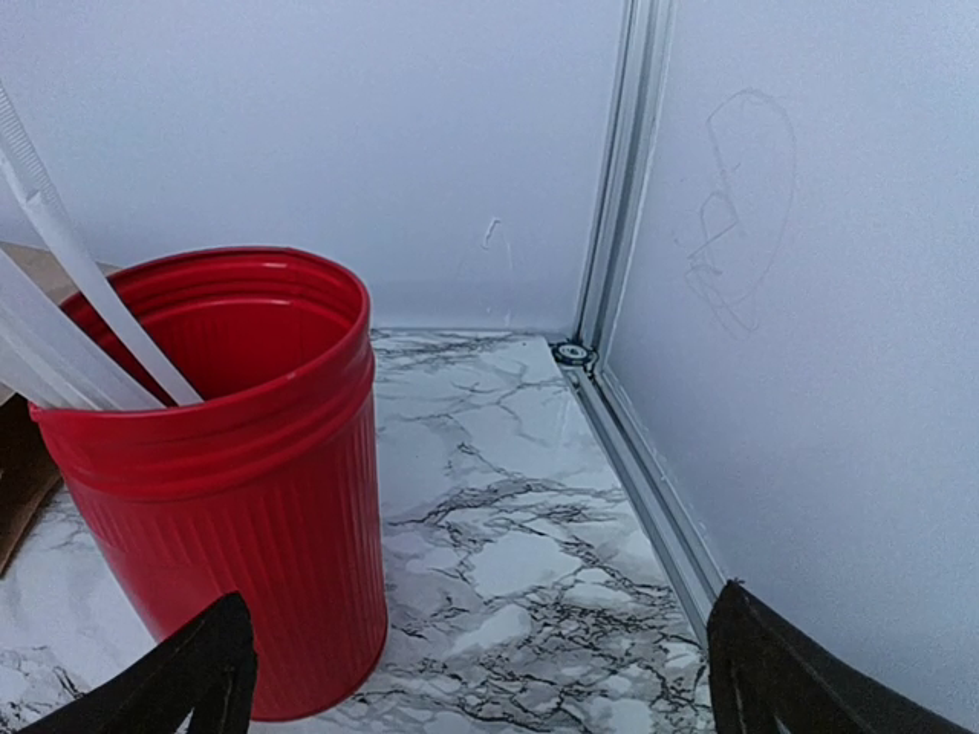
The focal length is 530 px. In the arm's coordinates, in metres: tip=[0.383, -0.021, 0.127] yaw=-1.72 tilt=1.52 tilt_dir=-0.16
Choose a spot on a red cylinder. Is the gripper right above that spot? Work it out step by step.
Red cylinder: pixel (242, 490)
Spot straight below the gripper: below the picture
Error right in the picture ≈ -0.055 m
Error up in the picture ≈ 0.025 m
Picture right, in the arm's axes = (cos(yaw), sin(yaw)) = (cos(-1.72), sin(-1.72)) = (-0.149, -0.989)
Picture up, in the arm's axes = (-sin(yaw), cos(yaw)) = (0.989, -0.149)
Move = error right × picture right + error up × picture up = -0.055 × (-0.149, -0.989) + 0.025 × (0.989, -0.149) = (0.033, 0.051) m
Target = tip + move = (0.383, -0.021) + (0.033, 0.051) = (0.416, 0.030) m
Distance to move = √(0.033² + 0.051²) = 0.061 m
Lined up (within 0.02 m)? 0.061 ≥ 0.02, so no
